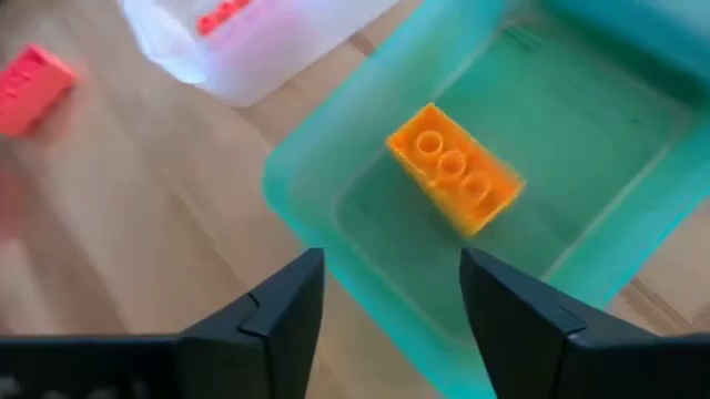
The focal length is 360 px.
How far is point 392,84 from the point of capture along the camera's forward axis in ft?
0.714

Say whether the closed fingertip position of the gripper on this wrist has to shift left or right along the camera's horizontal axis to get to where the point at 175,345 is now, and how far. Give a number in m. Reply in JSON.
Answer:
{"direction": "left", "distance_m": 0.029}

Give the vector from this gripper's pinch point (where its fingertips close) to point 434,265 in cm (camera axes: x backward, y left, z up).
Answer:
(-8.3, -2.8, -1.6)

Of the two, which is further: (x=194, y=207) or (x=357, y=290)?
(x=194, y=207)

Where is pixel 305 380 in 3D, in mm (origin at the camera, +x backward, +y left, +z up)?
(-85, 13, -43)

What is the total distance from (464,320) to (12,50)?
1.373 ft

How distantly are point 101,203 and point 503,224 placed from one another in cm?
26.1

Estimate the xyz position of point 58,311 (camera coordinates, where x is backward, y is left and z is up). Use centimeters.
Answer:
(-23.2, 19.8, -7.2)

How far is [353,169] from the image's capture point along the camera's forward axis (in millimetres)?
215

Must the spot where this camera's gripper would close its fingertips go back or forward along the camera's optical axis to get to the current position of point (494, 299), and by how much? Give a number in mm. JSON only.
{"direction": "back", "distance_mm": 26}

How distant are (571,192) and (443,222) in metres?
0.067

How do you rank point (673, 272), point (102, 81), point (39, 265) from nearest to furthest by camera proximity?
point (673, 272), point (39, 265), point (102, 81)

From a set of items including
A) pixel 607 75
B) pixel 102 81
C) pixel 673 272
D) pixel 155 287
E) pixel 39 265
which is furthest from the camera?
pixel 102 81

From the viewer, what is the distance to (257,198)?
0.223 m

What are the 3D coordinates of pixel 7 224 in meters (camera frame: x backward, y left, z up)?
(-0.259, 0.258, -0.017)

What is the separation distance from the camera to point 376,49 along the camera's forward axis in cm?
23.0

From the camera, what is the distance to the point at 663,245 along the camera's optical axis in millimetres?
171

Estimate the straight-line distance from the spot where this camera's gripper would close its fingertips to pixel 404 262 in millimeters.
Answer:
89

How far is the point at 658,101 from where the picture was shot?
18.8cm

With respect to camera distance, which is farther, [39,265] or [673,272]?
[39,265]

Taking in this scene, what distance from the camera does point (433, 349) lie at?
0.181m

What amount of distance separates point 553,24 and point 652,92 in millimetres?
66

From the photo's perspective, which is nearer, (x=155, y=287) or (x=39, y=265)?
(x=155, y=287)

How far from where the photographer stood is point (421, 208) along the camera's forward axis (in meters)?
0.201

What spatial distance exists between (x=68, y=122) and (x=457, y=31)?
0.953 feet

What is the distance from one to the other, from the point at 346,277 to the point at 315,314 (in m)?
0.109

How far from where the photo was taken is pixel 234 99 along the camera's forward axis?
9.06 inches
